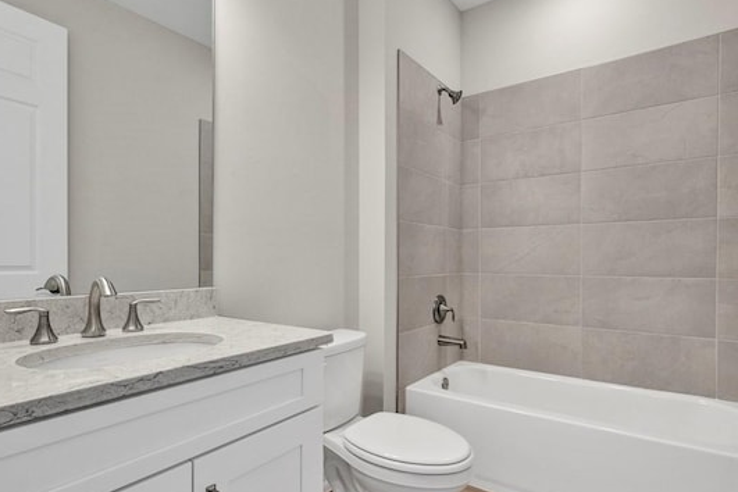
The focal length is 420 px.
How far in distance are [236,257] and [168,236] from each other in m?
0.27

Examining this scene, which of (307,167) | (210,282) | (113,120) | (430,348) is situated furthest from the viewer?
(430,348)

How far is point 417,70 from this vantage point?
92.2 inches

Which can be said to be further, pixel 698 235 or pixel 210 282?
pixel 698 235

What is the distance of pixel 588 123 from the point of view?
94.5 inches

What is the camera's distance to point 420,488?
4.31 feet

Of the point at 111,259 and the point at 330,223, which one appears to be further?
the point at 330,223

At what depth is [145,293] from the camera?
134 cm

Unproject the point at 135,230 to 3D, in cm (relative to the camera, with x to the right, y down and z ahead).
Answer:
(-75, -5, 134)

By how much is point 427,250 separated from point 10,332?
1.84 meters

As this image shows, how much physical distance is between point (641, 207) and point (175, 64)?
225cm

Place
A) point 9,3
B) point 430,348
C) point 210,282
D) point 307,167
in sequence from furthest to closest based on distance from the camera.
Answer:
point 430,348, point 307,167, point 210,282, point 9,3

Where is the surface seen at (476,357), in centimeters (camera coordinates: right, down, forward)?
(69, 73, 272)

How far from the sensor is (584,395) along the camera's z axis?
7.34 ft

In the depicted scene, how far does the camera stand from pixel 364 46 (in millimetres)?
2163

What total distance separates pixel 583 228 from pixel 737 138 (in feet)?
2.46

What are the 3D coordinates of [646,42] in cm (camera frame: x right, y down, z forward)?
(143, -104, 226)

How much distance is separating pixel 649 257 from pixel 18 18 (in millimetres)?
2675

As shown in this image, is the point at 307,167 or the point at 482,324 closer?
the point at 307,167

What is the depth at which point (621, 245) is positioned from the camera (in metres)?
2.28

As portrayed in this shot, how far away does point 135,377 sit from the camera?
742mm

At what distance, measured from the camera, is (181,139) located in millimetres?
1495

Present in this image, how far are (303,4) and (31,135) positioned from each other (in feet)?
4.24
